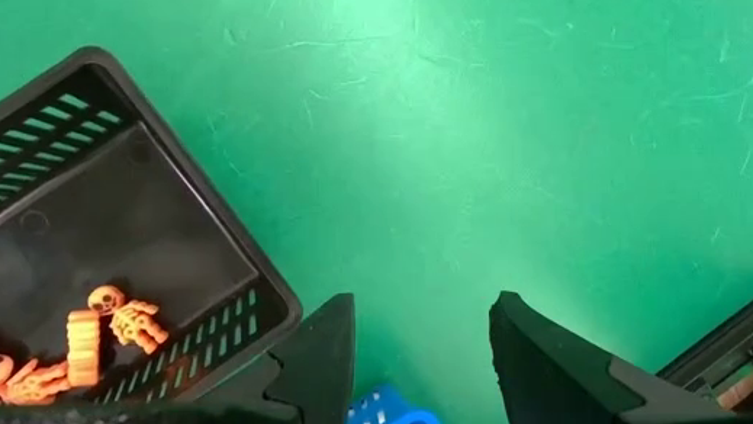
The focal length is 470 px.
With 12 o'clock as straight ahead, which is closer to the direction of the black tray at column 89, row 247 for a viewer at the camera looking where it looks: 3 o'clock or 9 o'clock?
9 o'clock
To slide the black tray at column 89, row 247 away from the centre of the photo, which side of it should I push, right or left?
right
